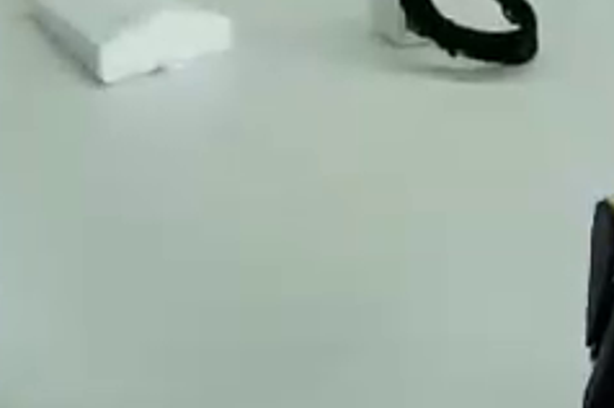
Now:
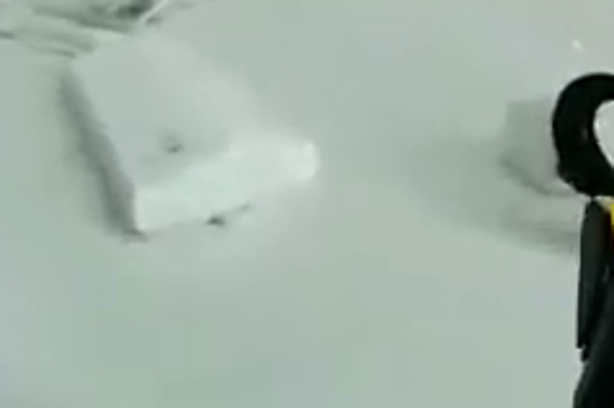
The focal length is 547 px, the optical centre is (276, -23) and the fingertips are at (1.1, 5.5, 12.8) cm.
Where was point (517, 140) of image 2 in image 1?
[381, 15]
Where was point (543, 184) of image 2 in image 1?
[399, 40]
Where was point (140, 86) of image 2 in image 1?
out of view
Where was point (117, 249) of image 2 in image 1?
[85, 96]
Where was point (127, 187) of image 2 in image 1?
[92, 49]
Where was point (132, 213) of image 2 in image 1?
[98, 64]
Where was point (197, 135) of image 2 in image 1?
[143, 13]
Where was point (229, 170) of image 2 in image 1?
[169, 33]
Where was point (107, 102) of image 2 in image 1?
[64, 5]
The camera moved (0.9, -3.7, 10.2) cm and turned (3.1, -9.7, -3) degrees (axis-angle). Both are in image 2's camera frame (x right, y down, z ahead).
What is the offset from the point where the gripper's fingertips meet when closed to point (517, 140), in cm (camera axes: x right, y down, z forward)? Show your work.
In image 1: (381, 15)
Lens distortion: too large to triangulate
Depth ≈ 25.5 cm
Right of the camera ≈ 12.5 cm
Down from the camera ≈ 8.5 cm
Offset = (right, down, depth) - fingertips = (12.5, 8.5, 25.5) - (1.1, 5.5, 12.8) = (11.4, 3.0, 12.7) cm
If I closed now, would that point be between the fingertips? no
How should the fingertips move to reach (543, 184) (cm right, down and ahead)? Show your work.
In image 1: (399, 40)
Lens distortion: too large to triangulate
Depth ≈ 23.3 cm
Right of the camera ≈ 13.2 cm
Down from the camera ≈ 10.2 cm
Offset = (right, down, depth) - fingertips = (13.2, 10.2, 23.3) - (1.1, 5.5, 12.8) = (12.1, 4.7, 10.5) cm
If I closed now, would that point be between the fingertips? no
